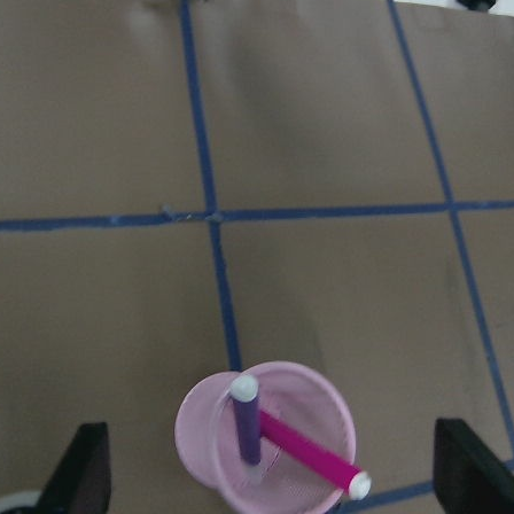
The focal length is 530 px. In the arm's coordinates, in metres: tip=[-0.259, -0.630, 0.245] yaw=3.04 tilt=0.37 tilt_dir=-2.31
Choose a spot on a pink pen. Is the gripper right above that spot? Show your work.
Pink pen: at (347, 476)
Spot straight below the gripper: (171, 378)
Offset right in the image ≈ 0.080 m
Offset up in the image ≈ -0.047 m
Image right, in the arm's axes = (cos(yaw), sin(yaw)) = (cos(3.04), sin(3.04)) = (-0.995, 0.101)
Image up, in the arm's axes = (-sin(yaw), cos(yaw)) = (-0.101, -0.995)
Move = offset right × image right + offset up × image up = 0.080 × (-0.995, 0.101) + (-0.047) × (-0.101, -0.995) = (-0.075, 0.055) m
Target = tip + move = (-0.259, -0.630) + (-0.075, 0.055) = (-0.334, -0.575) m
Distance to move = √((-0.075)² + 0.055²) = 0.093 m
Lined up (within 0.02 m)? 0.093 ≥ 0.02, so no
